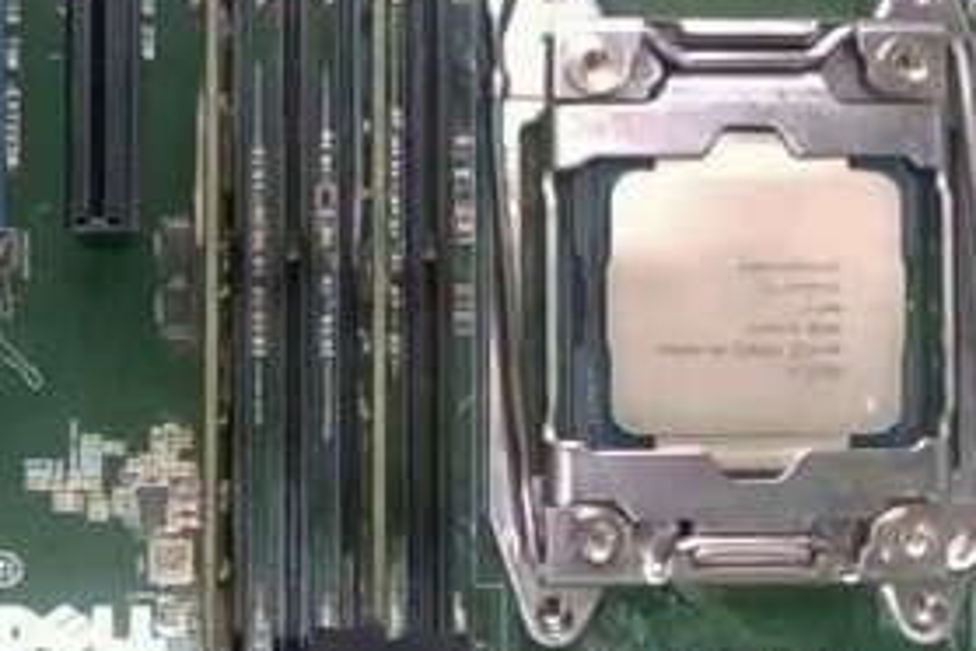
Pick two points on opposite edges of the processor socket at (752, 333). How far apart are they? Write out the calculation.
Real size ≈ 8.2 cm
Edge pixels: (752, 22), (752, 582)
Size in pixels = 582 - 22 = 560 px
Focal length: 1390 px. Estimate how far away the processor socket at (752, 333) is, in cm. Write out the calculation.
Distance = focal length * real size / size in pixels = 1390 * 8.2 / 560 = 20.4 cm
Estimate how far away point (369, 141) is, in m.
0.208
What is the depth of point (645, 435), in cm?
20.2
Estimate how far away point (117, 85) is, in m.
0.206
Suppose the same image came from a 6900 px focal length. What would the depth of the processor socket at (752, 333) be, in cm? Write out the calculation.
Distance = focal length * real size / size in pixels = 6900 * 8.2 / 560 = 101.0 cm
